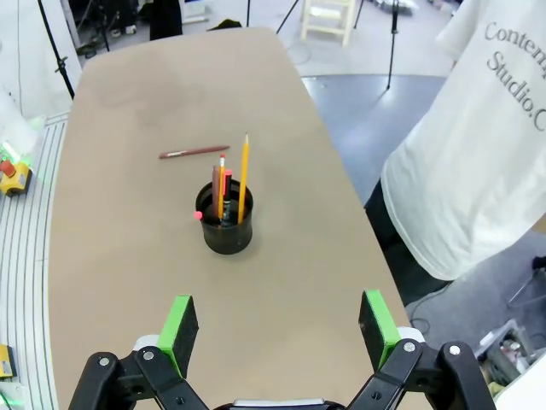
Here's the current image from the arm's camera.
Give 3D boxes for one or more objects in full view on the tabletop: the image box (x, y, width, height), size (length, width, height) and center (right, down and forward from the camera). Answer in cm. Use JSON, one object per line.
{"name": "black pencil cup", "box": [195, 179, 58, 76], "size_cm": [8.1, 7.7, 9.4], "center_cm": [-7.1, 2.8, 47.9]}

